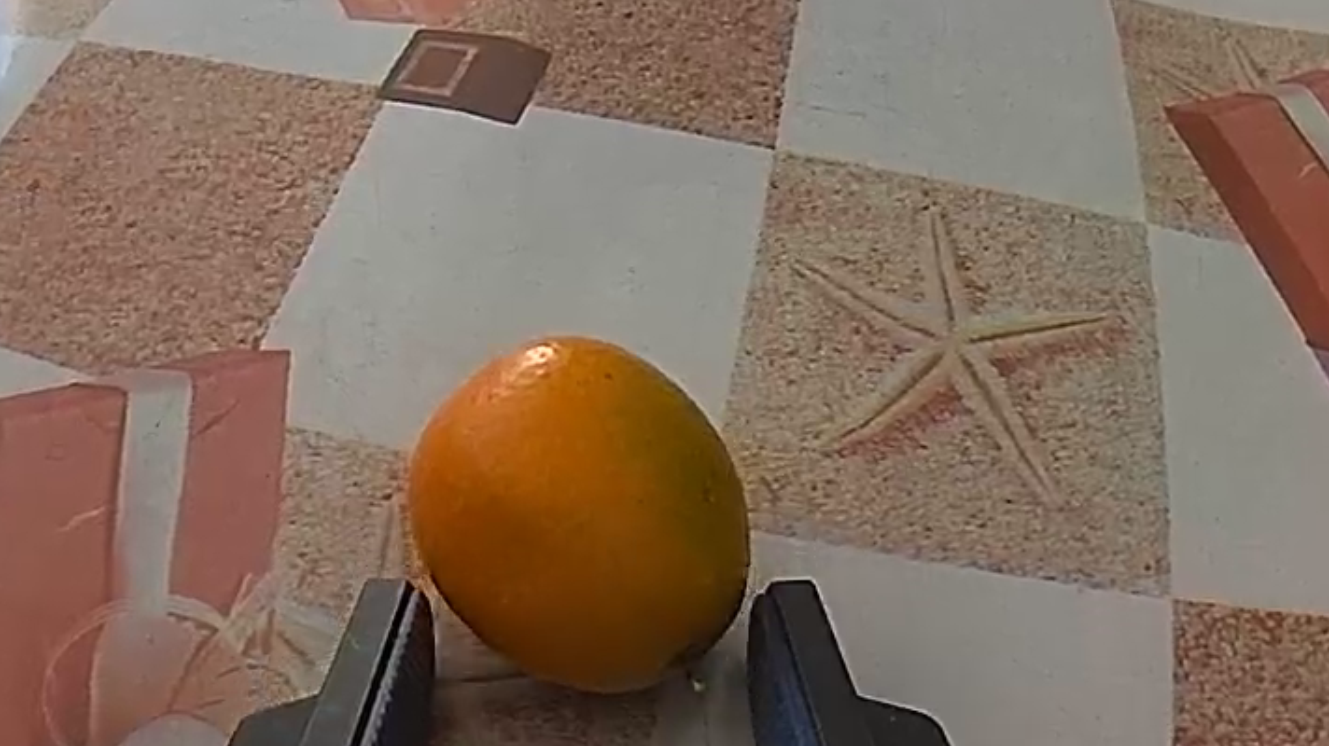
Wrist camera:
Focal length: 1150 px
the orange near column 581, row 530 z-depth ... 10.4 centimeters
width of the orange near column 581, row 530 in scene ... 3.5 centimeters
